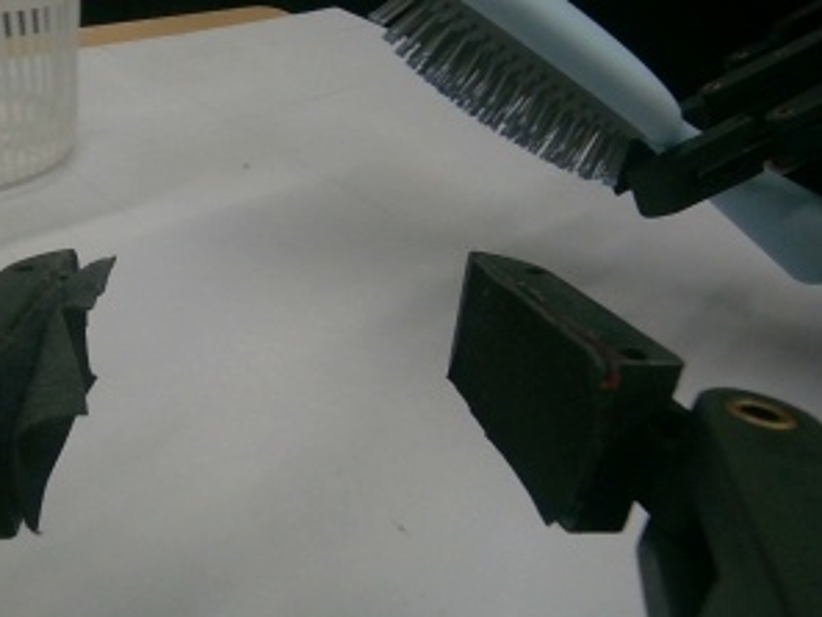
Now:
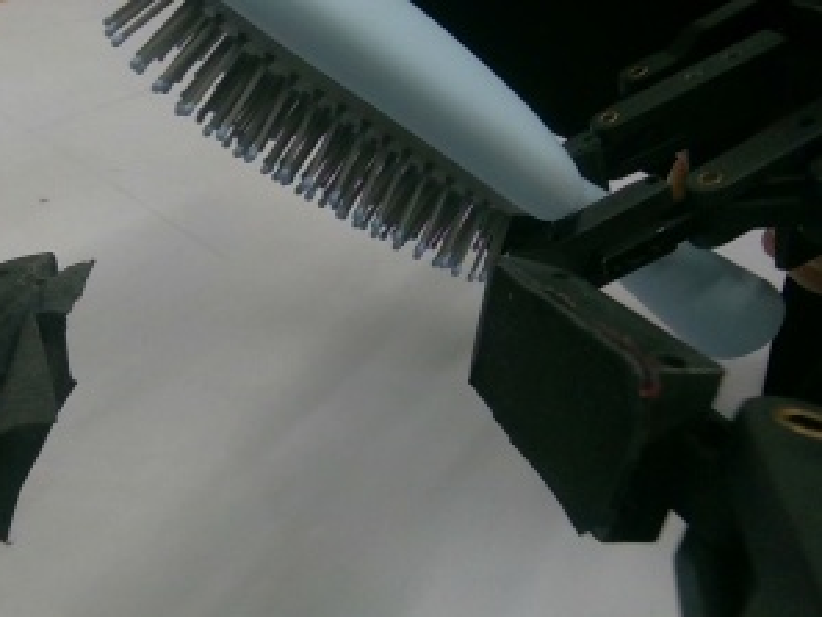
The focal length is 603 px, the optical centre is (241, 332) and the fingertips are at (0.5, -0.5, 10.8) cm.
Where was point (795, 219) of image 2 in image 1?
out of view
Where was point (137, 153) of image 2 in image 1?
[316, 136]
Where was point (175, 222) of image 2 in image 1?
[346, 186]
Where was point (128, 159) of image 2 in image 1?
[309, 140]
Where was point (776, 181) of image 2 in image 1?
out of view
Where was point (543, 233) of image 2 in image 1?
[652, 160]
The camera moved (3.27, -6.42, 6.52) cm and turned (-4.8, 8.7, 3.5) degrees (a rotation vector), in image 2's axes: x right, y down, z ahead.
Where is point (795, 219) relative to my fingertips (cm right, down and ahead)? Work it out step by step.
Match in image 1: out of view, so can't triangulate
Estimated depth ≈ 14.2 cm
Right of the camera ≈ 13.2 cm
Down from the camera ≈ -2.7 cm
Offset = (right, down, depth) − fingertips = (13.2, -2.7, 14.2) − (0.5, -0.5, 10.8) = (12.7, -2.2, 3.4) cm
Between the fingers? no
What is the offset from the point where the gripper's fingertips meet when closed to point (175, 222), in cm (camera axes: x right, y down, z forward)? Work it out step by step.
Match in image 1: (346, 186)
Lens distortion: small
With the camera's turn undone = (346, 186) rotated by (4.8, -8.7, -3.5) degrees = (244, 130)
Disparity in y = 130 − 222 = -92 px
Pixels from centre = 130 − 332 = -202 px
Depth = (focal length × move down − pixels from centre × move ahead) ÷ disparity = (603 × (-6.42) − (-202) × 6.52) ÷ (-92) = (-3871.26 − (-1317.04)) ÷ (-92) = -2554.22 ÷ (-92) = 27.8 cm
Right of the camera = (x − centre x) × depth ÷ focal length = (175 − 241) × 27.8 ÷ 603 = -3.0 cm
Down from the camera = (y − centre y) × depth ÷ focal length = (222 − 332) × 27.8 ÷ 603 = -5.1 cm
Offset = (right, down, depth) − fingertips = (-3.0, -5.1, 27.8) − (0.5, -0.5, 10.8) = (-3.5, -4.6, 17.0) cm
Between the fingers? no
